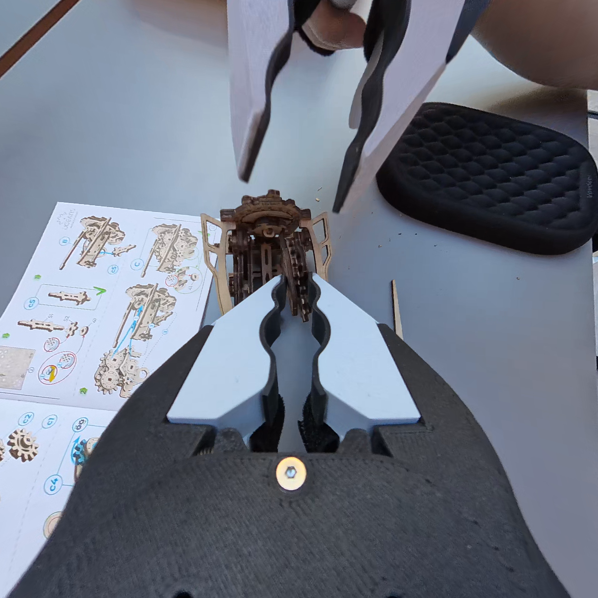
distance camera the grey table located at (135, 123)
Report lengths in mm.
approximately 240 mm
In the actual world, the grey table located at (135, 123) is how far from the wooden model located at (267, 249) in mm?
approximately 212 mm
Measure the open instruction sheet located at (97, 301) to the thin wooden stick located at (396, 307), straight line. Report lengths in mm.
approximately 224 mm
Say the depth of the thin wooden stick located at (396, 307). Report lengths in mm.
approximately 190 mm
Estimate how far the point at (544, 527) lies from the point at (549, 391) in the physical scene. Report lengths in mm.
approximately 82 mm
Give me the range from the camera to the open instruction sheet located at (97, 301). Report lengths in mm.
approximately 186 mm
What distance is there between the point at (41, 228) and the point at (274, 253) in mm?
approximately 200 mm
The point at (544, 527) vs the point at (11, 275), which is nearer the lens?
the point at (544, 527)
